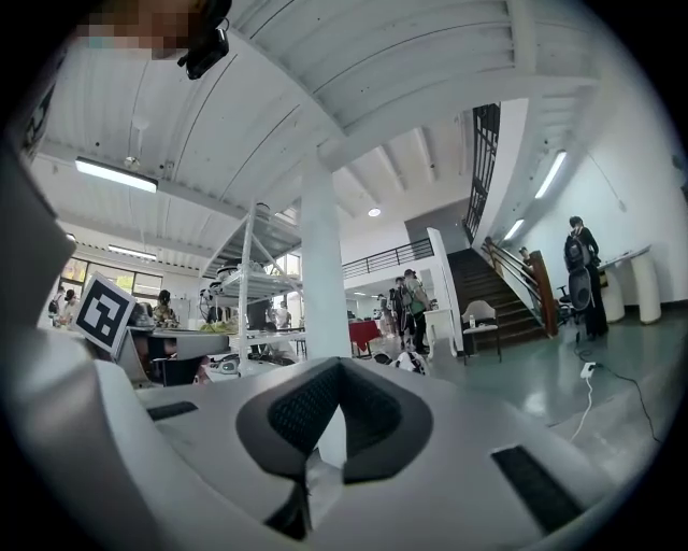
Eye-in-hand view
Could you estimate how far the spot at [447, 320] is from the camera (meters)? ~2.11 metres.
So how far away from us is the spot at [342, 234] in this picture (meters)? ~7.64 metres.
From the camera's point of view, which is nearer: the spot at [415, 309] or the spot at [445, 359]? The spot at [445, 359].
Find the distance between the spot at [421, 179] and the camera. [meters] ~5.35 metres.
At what distance from the camera does the spot at [477, 350] appear (meters)? ~1.74 metres.
